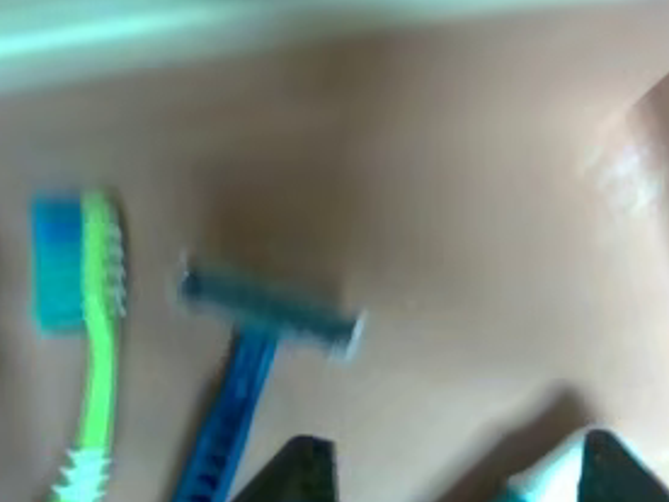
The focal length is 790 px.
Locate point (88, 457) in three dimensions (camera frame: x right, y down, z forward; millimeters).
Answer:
(-52, 44, 182)

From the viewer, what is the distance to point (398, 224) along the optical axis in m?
0.201

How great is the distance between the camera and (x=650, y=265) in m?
0.204

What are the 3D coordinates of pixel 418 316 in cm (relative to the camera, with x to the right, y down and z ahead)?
(2.2, 1.6, 19.8)

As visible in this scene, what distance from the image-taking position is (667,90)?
0.622 ft

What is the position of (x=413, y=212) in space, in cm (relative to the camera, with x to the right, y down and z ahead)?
(2.1, -1.0, 20.2)

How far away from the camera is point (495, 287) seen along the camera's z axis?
20.0cm

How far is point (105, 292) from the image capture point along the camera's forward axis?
0.187 metres

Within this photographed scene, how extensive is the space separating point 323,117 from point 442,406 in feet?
0.251

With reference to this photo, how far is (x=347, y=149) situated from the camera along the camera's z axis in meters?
0.196

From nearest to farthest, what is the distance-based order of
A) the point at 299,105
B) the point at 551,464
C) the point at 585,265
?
the point at 299,105 < the point at 551,464 < the point at 585,265

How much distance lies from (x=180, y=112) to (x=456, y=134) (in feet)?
0.261

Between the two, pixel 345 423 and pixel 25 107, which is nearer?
pixel 25 107

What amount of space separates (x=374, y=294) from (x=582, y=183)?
6.4 cm

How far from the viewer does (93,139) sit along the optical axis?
15.4cm

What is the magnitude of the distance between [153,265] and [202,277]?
0.51 inches

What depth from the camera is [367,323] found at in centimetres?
19.7

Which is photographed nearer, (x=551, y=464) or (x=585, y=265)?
(x=551, y=464)

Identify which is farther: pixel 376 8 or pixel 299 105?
pixel 299 105

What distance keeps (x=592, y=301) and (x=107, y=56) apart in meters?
0.136

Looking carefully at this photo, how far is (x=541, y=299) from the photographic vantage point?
201mm

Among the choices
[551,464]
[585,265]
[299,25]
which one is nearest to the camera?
[299,25]

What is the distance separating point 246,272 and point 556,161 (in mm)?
86
